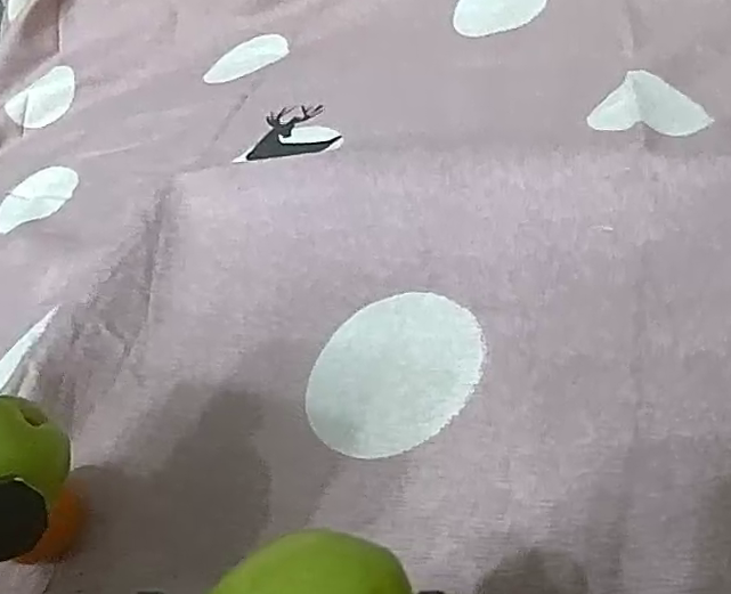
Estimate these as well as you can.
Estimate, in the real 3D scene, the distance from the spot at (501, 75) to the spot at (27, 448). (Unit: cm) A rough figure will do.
It's about 34 centimeters.

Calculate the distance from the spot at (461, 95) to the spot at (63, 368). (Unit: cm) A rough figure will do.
approx 26 centimeters

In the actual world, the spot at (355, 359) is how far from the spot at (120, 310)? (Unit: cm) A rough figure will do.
Straight line: 12 centimeters.

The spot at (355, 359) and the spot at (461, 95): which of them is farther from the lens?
I'd go with the spot at (461, 95).

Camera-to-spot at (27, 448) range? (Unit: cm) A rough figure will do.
Somewhere near 15 centimeters.

